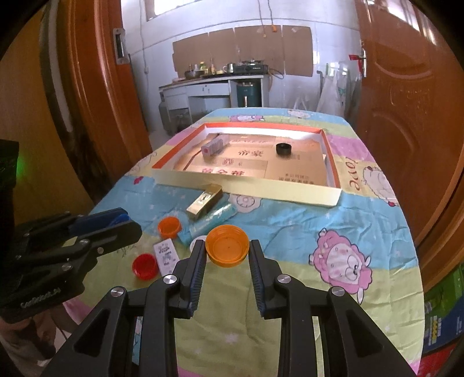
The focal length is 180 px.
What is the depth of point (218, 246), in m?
0.121
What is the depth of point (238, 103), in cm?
170.7
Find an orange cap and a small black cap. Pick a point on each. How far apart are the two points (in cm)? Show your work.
Orange cap: at (228, 244), depth ≈ 12.1 cm
Small black cap: at (282, 148), depth ≈ 32.3 cm
Offset across the image ≈ 16.4 cm
Depth offset = 32.3 - 12.1 = 20.2 cm
Straight-line distance = √(offset across the image² + depth offset²) = √(16.4² + 20.2²) = 26.0 cm
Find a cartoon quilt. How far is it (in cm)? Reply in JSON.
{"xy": [356, 245], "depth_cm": 16.7}
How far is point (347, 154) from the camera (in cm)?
32.3
